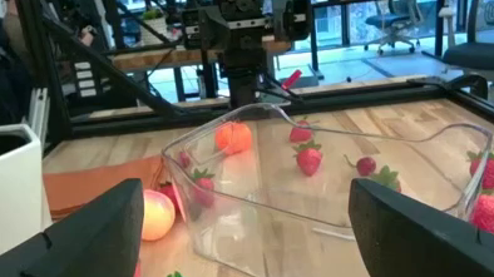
* **tool tip to the orange fruit at (230, 129) along axis:** 36.0 centimeters
